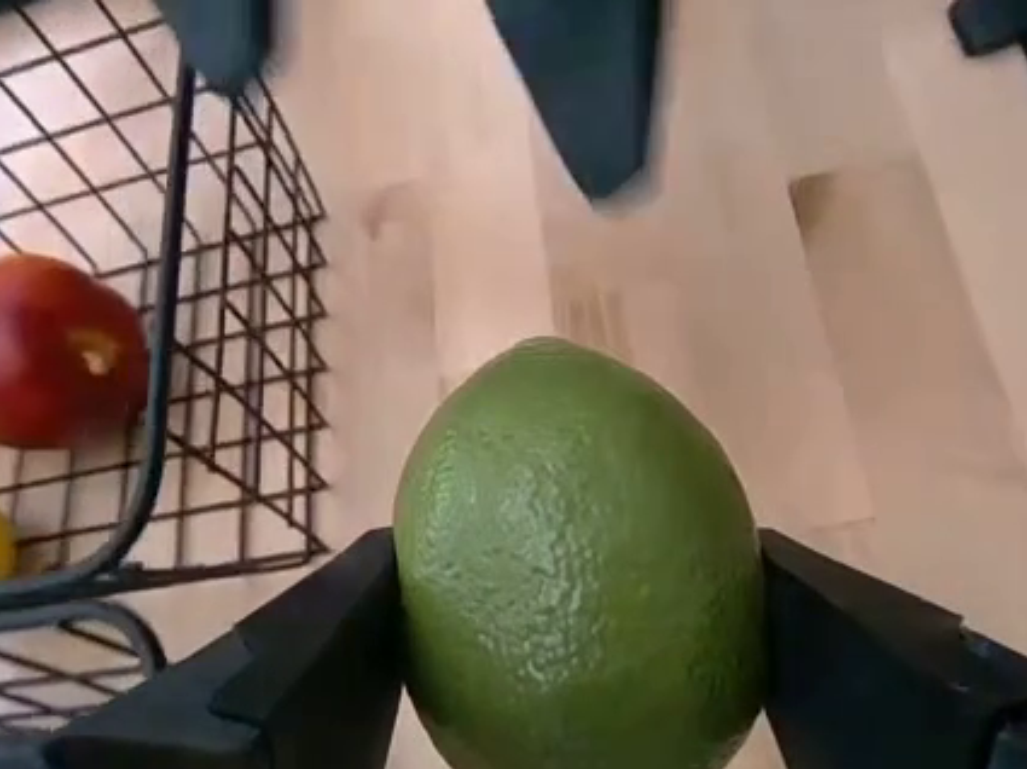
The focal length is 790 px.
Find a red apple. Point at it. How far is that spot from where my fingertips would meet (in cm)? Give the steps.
Where the fingertips would meet: at (574, 580), depth ≈ 11.0 cm
Red apple: at (25, 351), depth ≈ 28.7 cm
Ahead = object depth − fingertip depth = 28.7 − 11.0 = 17.7 cm
Right of the fingertips ≈ -18.6 cm
Down from the fingertips ≈ -5.3 cm
Total distance = √(ahead² + right² + down²) = √(17.7² + (-18.6)² + (-5.3)²) = 26.2 cm
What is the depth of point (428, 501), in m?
0.087
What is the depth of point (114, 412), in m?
0.309
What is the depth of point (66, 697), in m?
0.300
